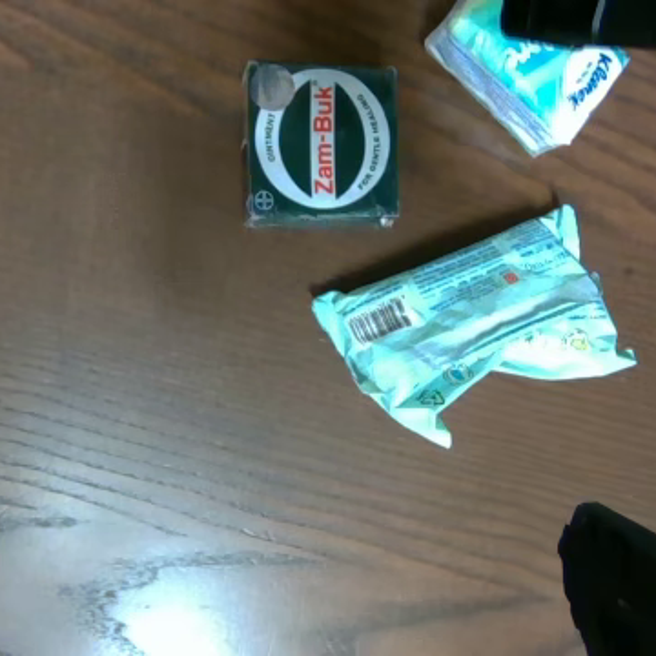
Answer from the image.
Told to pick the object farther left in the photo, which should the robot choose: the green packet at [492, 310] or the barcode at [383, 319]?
the barcode
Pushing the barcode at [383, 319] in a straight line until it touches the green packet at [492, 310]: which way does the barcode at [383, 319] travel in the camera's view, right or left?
right
